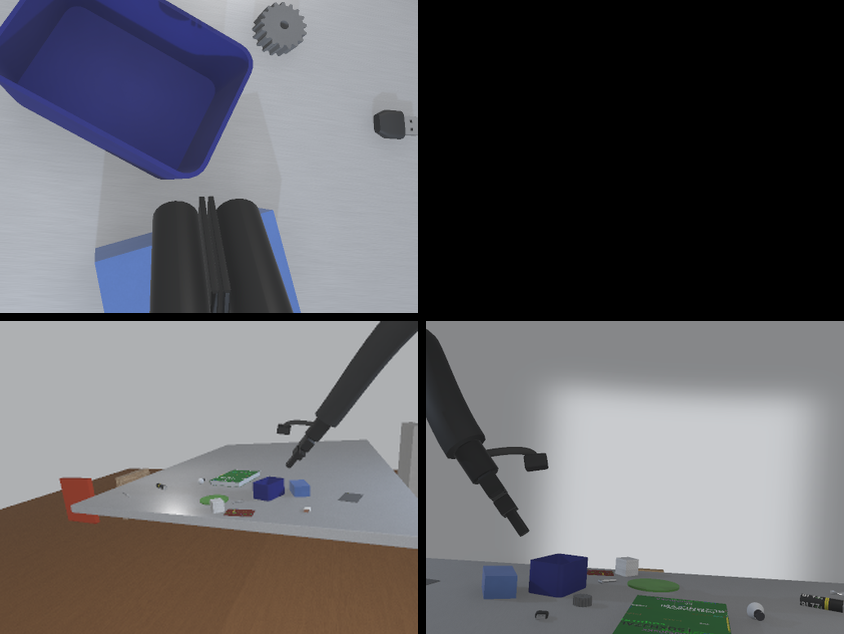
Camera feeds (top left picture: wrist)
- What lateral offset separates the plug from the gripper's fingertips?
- It comes to 5.2 inches right.
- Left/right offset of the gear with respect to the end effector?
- My estimate is 2.3 inches right.
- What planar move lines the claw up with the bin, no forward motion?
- It needs 1.4 inches left and 0.2 inches up.
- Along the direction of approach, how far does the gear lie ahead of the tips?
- 5.4 inches from the fingertips.
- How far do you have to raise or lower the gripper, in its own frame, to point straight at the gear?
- Nudge it 0.8 inches up.
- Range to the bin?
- Estimated at 8.4 inches.
